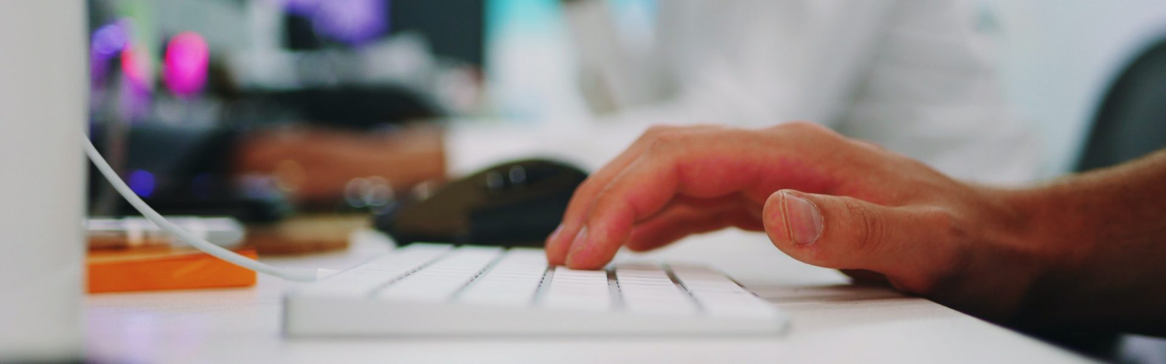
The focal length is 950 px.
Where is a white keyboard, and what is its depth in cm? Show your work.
Position in the image: (521, 296)
Opposite edges: (287, 296), (784, 318)
Size in pixels = √((784 - 287)² + (318 - 296)²) = 497 px
Physical size ≈ 11.2 cm
Depth = focal length × physical size / size in pixels = 950 × 11.2 / 497 = 21.4 cm
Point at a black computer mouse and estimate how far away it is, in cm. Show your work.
Position in the image: (486, 206)
Opposite edges: (377, 228), (584, 178)
Size in pixels = √((584 - 377)² + (228 - 178)²) = 213 px
Physical size ≈ 9.8 cm
Depth = focal length × physical size / size in pixels = 950 × 9.8 / 213 = 43.7 cm
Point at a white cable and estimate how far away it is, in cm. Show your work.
Position in the image: (187, 234)
Opposite edges: (82, 137), (308, 281)
Size in pixels = √((308 - 82)² + (281 - 137)²) = 268 px
Physical size ≈ 6.5 cm
Depth = focal length × physical size / size in pixels = 950 × 6.5 / 268 = 23.0 cm
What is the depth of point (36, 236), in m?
0.181
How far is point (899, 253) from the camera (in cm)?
27.5
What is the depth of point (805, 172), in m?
0.307
